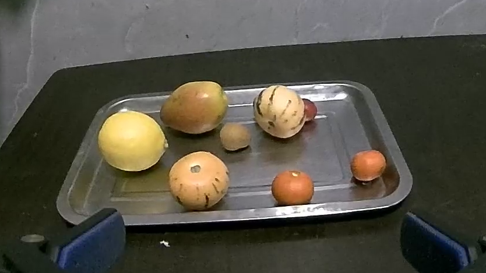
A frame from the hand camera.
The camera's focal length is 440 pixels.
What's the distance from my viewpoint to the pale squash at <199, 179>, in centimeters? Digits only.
31.0

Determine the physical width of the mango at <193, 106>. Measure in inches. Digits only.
2.6

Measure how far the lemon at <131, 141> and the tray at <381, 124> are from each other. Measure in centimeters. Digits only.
23.1

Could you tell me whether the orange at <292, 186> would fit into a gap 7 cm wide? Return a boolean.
True

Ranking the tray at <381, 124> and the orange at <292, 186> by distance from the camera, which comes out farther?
tray

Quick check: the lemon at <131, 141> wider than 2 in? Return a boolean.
True

